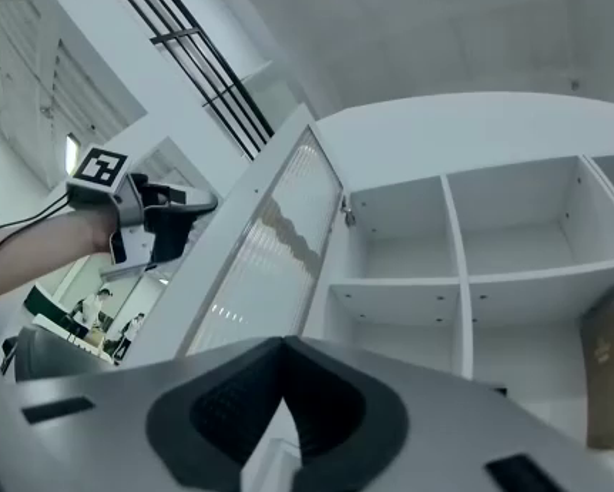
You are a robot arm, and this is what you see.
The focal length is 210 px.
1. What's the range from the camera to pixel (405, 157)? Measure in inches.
41.1 inches or so.
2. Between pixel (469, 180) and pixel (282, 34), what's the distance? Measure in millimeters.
Approximately 3880 millimeters.
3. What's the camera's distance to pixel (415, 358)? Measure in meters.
Depth: 0.501 meters.
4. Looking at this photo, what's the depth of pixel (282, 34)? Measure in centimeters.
Looks like 254.2 centimeters.
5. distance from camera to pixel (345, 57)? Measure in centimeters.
About 339.8 centimeters.
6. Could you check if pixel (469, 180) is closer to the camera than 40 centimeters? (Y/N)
N.
